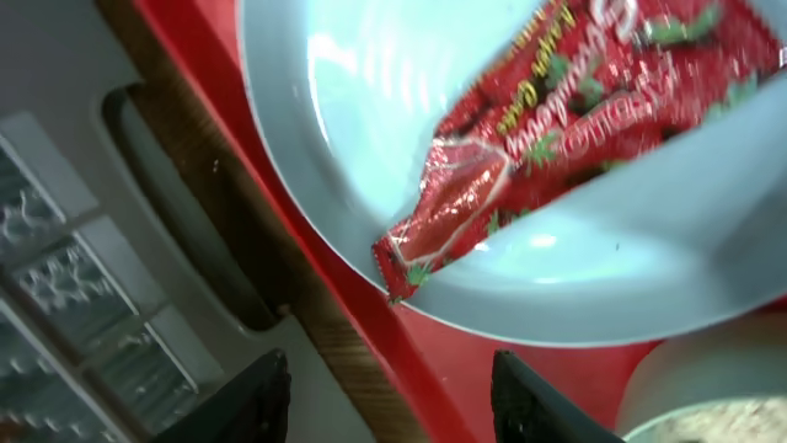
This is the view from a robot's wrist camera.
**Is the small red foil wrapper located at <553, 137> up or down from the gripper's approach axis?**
up

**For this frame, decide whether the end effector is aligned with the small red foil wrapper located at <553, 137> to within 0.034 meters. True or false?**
false

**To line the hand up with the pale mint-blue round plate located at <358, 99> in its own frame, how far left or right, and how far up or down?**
0.012 meters to the left, 0.050 meters up

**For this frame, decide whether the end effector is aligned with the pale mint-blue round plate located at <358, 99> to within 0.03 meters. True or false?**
false

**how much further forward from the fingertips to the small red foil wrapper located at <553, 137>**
0.040 meters

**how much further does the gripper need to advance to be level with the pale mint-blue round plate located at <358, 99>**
0.084 meters

